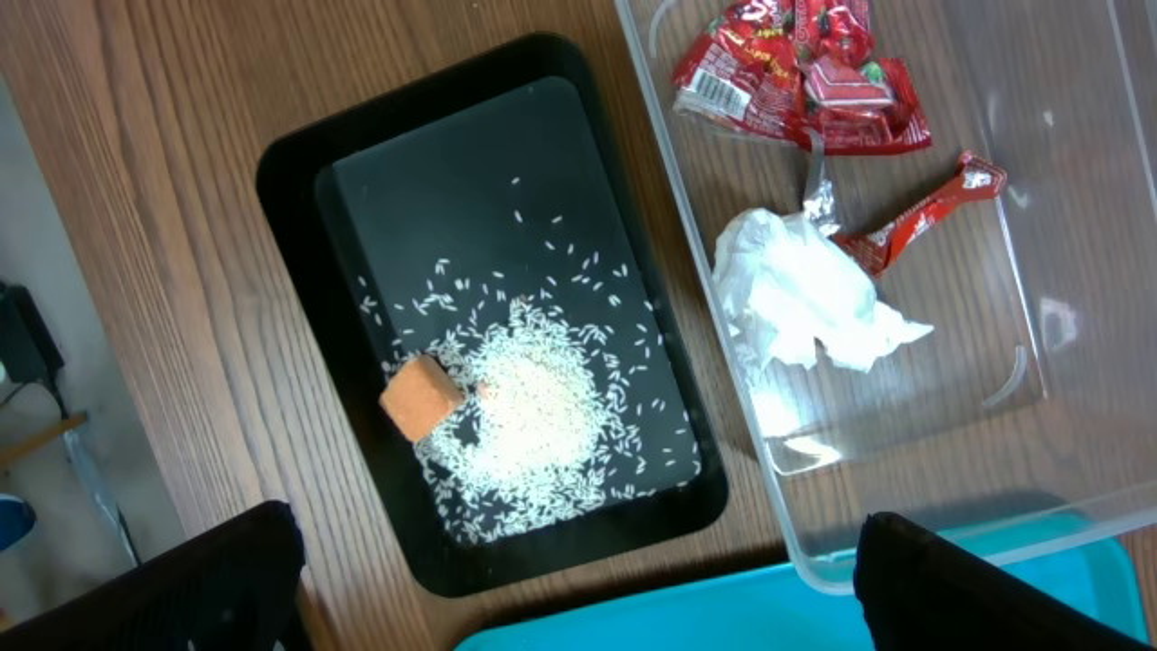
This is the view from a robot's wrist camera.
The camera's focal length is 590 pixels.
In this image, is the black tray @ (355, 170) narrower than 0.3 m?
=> Yes
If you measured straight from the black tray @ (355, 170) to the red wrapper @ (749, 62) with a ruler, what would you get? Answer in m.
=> About 0.224 m
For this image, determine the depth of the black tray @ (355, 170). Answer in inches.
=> About 13.3 in
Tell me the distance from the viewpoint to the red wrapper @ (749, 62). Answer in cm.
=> About 29.8 cm
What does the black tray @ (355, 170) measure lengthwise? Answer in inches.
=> About 10.9 in
